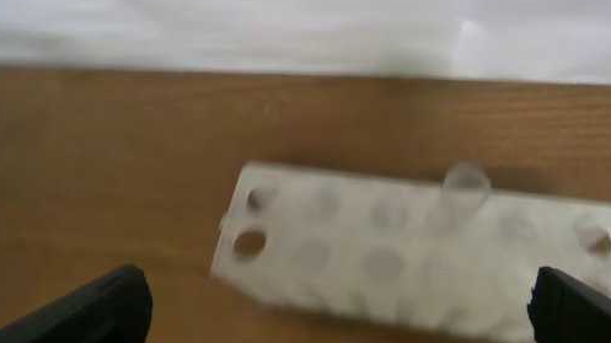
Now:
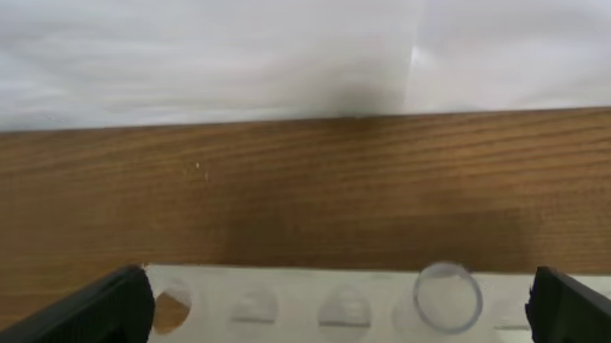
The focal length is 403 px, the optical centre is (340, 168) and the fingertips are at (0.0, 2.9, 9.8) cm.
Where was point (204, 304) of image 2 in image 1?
[286, 199]
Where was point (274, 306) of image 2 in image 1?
[337, 206]
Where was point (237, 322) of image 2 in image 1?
[309, 214]
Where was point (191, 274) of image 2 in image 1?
[278, 176]
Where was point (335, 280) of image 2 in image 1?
[384, 188]
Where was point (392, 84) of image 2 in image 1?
[440, 51]
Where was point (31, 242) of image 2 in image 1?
[133, 159]
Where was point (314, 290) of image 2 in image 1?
[368, 194]
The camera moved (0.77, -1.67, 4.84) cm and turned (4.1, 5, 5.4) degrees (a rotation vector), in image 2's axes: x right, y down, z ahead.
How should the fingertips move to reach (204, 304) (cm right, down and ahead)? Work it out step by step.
Same point in image 1: (286, 199)
Lens distortion: small
With the camera's turn undone = (286, 199) rotated by (-4.1, -5, -5.4) degrees = (254, 236)
Disparity in y = 236 - 304 = -68 px
Pixels from centre = 236 - 168 = 68 px
Depth = (focal length * move down - pixels from centre * move ahead) / disparity = (403 * (-1.67) - 68 * 4.84) / (-68) = (-673.01 - 329.12) / (-68) = -1002.13 / (-68) = 14.7 cm
Right of the camera = (x - centre x) * depth / focal length = (204 - 340) * 14.7 / 403 = -5.0 cm
Down from the camera = (y - centre y) * depth / focal length = (304 - 168) * 14.7 / 403 = 5.0 cm
From the fingertips = (right, down, depth) - fingertips = (-5.0, 5.0, 14.7) - (0.0, 2.9, 9.8) = (-5.0, 2.1, 4.9) cm
Would the fingertips close on that exact spot? no
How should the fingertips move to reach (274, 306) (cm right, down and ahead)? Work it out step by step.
Same point in image 1: (337, 206)
Lens distortion: small
With the camera's turn undone = (337, 206) rotated by (-4.1, -5, -5.4) degrees = (307, 237)
Disparity in y = 237 - 306 = -69 px
Pixels from centre = 237 - 168 = 69 px
Depth = (focal length * move down - pixels from centre * move ahead) / disparity = (403 * (-1.67) - 69 * 4.84) / (-69) = (-673.01 - 333.96) / (-69) = -1006.97 / (-69) = 14.6 cm
Right of the camera = (x - centre x) * depth / focal length = (274 - 340) * 14.6 / 403 = -2.4 cm
Down from the camera = (y - centre y) * depth / focal length = (306 - 168) * 14.6 / 403 = 5.0 cm
From the fingertips = (right, down, depth) - fingertips = (-2.4, 5.0, 14.6) - (0.0, 2.9, 9.8) = (-2.4, 2.1, 4.8) cm
Would the fingertips close on that exact spot? no
